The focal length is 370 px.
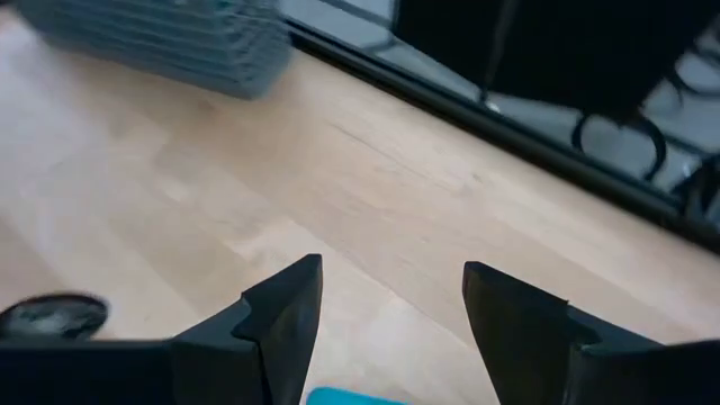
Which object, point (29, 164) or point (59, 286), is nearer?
point (59, 286)

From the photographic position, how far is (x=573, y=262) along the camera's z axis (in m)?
0.258

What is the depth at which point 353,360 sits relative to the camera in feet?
0.762

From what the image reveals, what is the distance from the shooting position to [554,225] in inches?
10.79

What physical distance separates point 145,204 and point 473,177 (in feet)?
0.892

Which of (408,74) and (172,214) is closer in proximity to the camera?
(172,214)

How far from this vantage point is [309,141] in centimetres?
32.8

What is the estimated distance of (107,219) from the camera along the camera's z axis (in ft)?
0.966

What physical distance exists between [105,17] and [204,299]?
0.287 metres

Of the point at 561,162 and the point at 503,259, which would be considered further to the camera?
the point at 561,162

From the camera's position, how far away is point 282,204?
0.970ft

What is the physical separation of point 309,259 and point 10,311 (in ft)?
0.870

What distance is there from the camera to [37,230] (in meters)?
0.292

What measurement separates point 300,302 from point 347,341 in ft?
0.569

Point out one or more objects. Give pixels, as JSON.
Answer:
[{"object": "light-blue handle", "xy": [336, 396]}]

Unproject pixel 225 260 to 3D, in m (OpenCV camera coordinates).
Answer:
(-0.102, 0.042, 0.272)

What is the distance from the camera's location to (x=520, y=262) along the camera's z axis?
260mm

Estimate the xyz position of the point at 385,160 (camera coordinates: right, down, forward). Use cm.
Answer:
(2.0, -3.8, 31.3)
